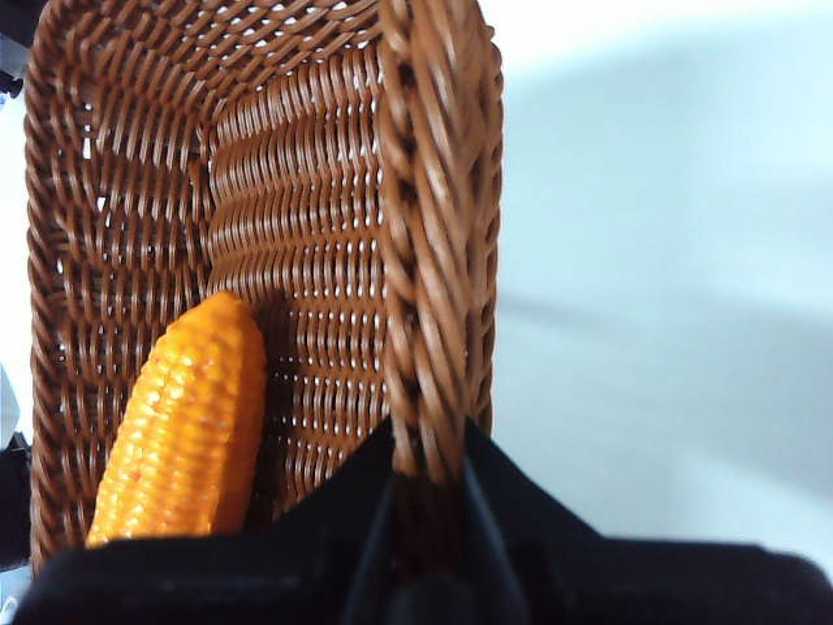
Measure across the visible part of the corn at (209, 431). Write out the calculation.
Real size: about 4.2 cm
Opposite edges: (125, 411), (259, 443)
Apparent size = sqrt((259 - 125)^2 + (443 - 411)^2) = 138 px
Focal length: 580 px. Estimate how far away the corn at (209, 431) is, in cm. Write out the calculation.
Depth = focal length * real size / apparent size = 580 * 4.2 / 138 = 17.7 cm
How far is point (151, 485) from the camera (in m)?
0.17
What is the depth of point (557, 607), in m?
0.06
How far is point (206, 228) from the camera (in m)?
0.24
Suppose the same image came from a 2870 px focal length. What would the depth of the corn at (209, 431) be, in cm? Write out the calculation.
Depth = focal length * real size / apparent size = 2870 * 4.2 / 138 = 87.3 cm
